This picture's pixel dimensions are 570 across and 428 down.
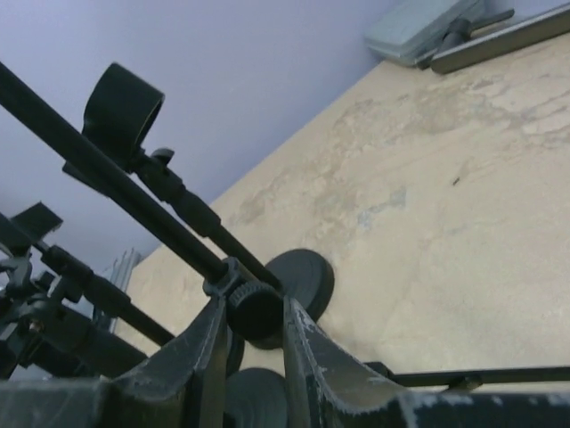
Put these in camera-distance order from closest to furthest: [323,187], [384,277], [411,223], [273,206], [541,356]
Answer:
[541,356], [384,277], [411,223], [323,187], [273,206]

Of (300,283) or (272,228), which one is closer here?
(300,283)

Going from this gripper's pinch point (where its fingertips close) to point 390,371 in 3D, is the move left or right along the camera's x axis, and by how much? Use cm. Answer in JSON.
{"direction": "right", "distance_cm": 2.1}

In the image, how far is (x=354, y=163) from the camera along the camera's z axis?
424 mm

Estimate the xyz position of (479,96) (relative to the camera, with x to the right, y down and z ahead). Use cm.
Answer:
(17.8, -10.8, 36.8)

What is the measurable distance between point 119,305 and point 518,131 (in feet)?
1.058

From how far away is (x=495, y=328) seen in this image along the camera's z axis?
8.87 inches

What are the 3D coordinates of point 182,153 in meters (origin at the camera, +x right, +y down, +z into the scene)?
(-0.209, -0.121, 0.770)

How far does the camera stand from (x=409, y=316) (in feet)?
0.865

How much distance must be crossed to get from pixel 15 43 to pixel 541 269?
0.785 metres

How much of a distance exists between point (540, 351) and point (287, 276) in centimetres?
19.4

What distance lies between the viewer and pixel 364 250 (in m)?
0.329

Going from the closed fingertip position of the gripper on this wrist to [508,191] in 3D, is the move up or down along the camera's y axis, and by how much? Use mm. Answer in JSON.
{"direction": "up", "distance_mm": 44}

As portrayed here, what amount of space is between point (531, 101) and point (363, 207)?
0.157 metres

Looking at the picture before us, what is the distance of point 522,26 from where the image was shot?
37.5 centimetres

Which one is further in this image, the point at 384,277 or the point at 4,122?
the point at 4,122

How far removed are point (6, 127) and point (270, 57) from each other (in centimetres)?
50.0

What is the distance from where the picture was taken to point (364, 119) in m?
0.474

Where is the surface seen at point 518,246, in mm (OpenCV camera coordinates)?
(145, 20, 250)

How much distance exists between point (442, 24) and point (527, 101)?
214 millimetres

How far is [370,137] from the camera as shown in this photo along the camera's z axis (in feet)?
1.436

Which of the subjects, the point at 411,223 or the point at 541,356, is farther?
the point at 411,223

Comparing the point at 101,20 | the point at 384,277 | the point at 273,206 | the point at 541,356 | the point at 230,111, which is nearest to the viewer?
the point at 541,356

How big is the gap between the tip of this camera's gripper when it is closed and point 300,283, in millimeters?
188

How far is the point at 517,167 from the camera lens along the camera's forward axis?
11.42 inches

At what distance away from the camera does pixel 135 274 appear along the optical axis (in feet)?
1.985

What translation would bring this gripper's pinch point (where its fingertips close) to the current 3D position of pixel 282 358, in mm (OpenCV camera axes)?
(12, -13, -107)
